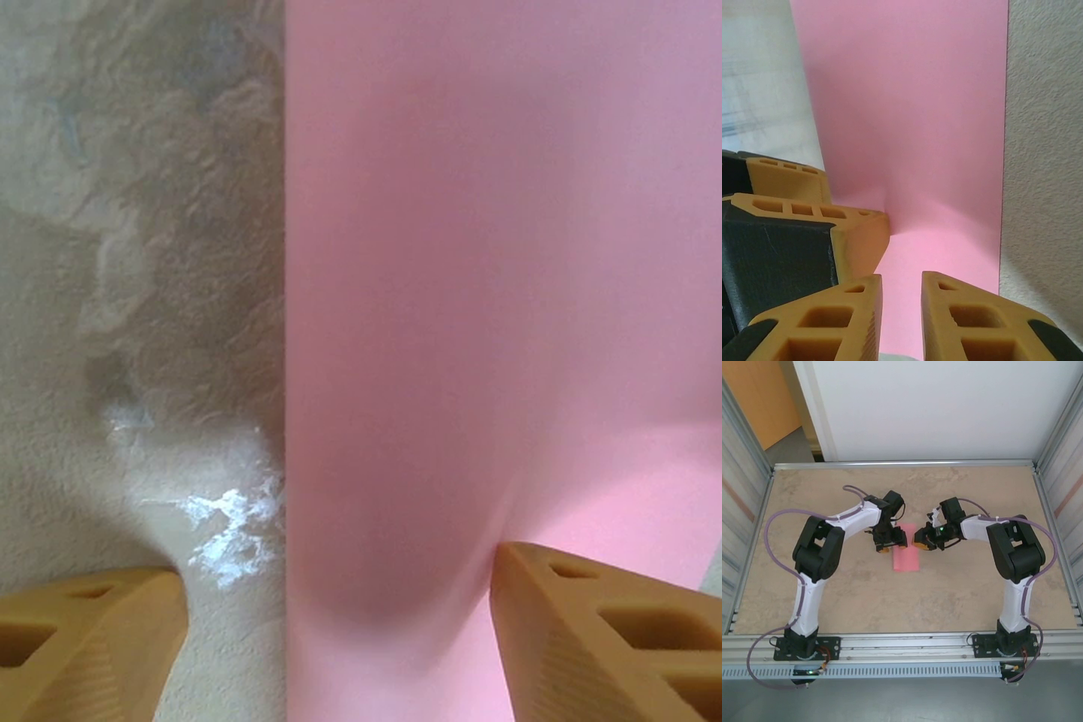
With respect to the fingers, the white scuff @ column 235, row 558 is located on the left.
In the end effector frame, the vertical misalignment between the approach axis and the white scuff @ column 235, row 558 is 0.5 cm up.
